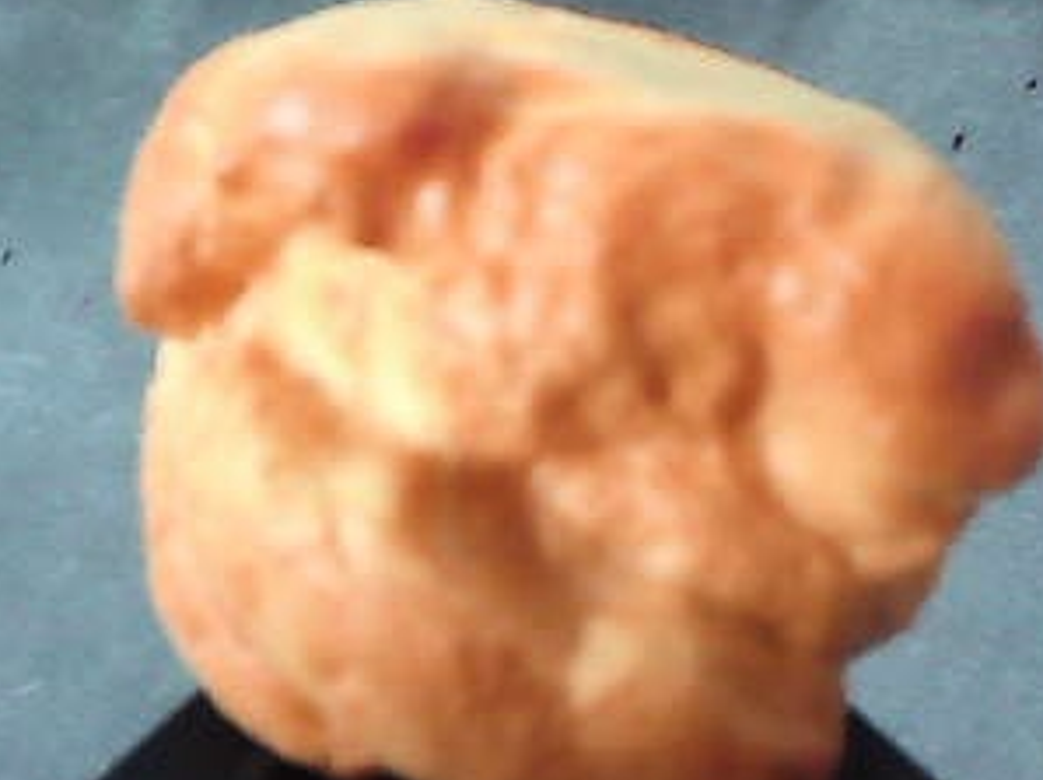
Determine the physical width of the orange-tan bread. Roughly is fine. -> I'd say 5 centimetres.
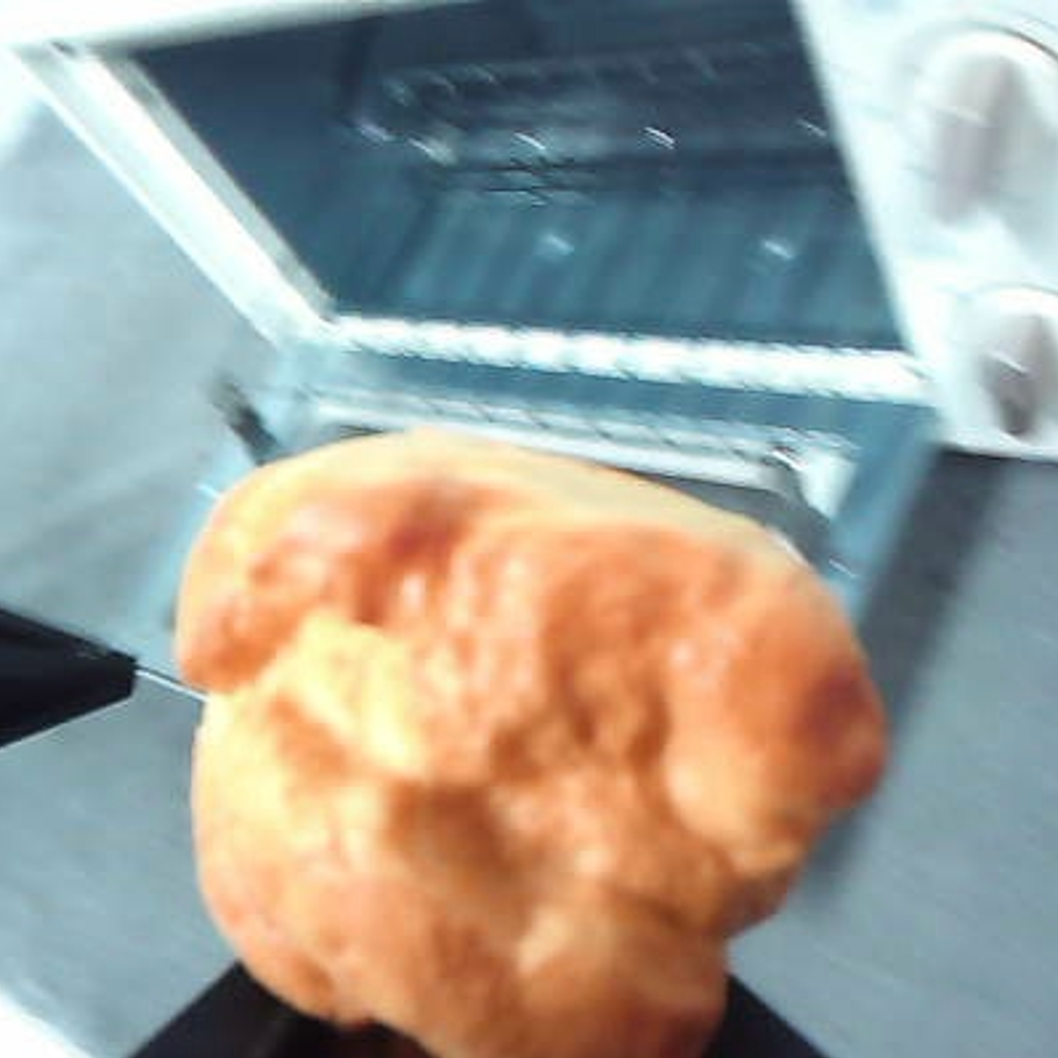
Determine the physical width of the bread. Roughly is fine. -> I'd say 5 centimetres.
